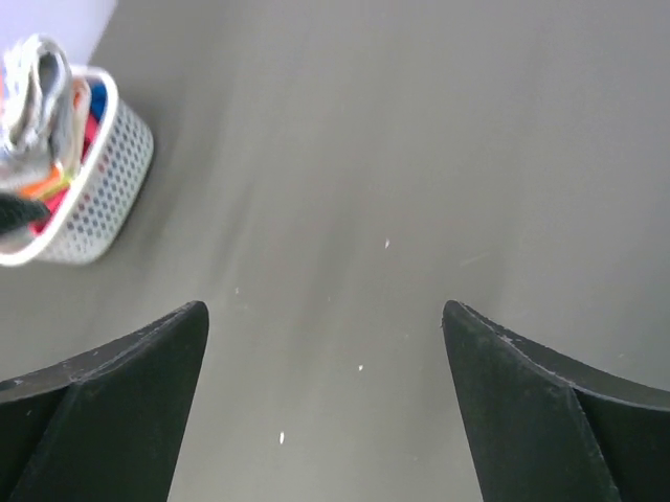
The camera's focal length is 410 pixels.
What depth does the camera see the spot at (67, 173) at, in cm? Number only.

40.7

what is distance of the spot at (277, 354) to the camera
Measure in cm. Number only.

36.2

How far does the spot at (62, 220) sit from the spot at (67, 173), in cm? Number only.

4.8

